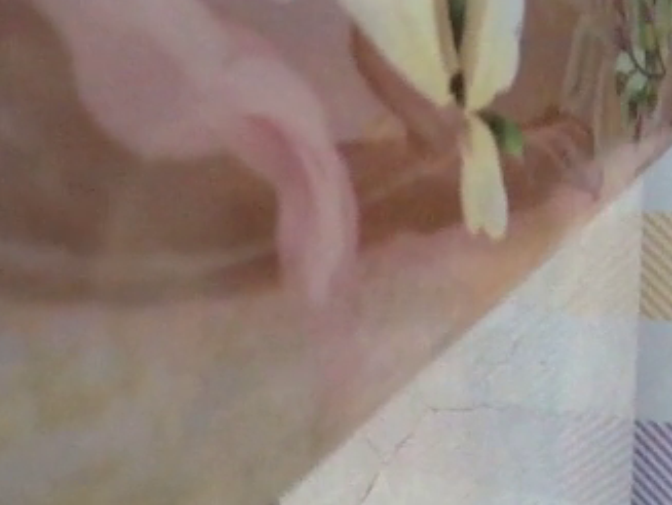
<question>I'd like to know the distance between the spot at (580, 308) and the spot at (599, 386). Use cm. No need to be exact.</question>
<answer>around 8 centimetres</answer>
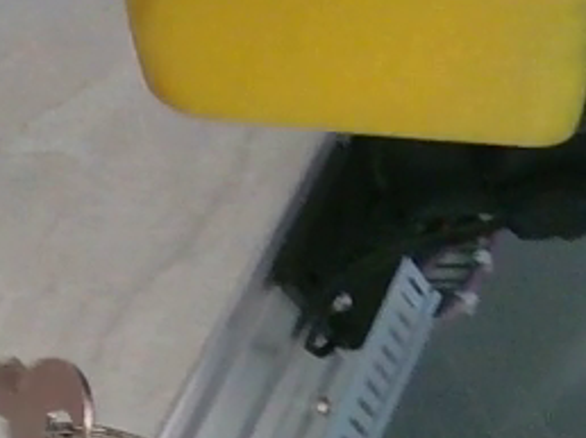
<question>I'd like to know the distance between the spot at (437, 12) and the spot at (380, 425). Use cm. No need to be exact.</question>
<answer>around 42 centimetres</answer>
